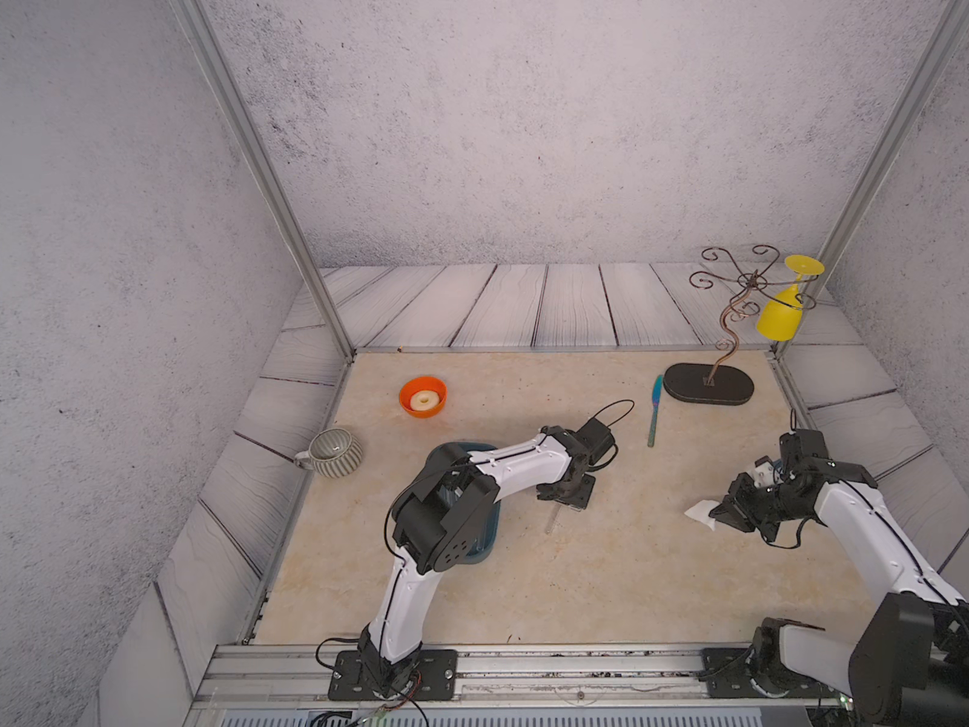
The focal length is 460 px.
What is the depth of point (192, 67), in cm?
73.8
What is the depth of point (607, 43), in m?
0.760
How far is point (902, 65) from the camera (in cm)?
78.3
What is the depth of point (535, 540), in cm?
90.2
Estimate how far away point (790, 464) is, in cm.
69.7
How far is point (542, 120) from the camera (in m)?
0.850
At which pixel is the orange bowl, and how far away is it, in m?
(422, 397), 1.083 m
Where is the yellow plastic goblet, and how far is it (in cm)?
(780, 317), 99.0 cm
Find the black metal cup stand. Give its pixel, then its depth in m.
(787, 289), 0.951 m
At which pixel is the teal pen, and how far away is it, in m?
(658, 391), 1.142 m
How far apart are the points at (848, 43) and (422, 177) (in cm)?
78.3
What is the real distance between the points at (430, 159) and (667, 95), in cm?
45.7
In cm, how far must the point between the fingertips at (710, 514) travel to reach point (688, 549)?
10.4
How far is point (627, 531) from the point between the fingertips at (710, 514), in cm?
16.6
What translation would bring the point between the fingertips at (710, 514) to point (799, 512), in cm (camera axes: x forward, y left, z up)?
-15.3, -7.3, 4.8
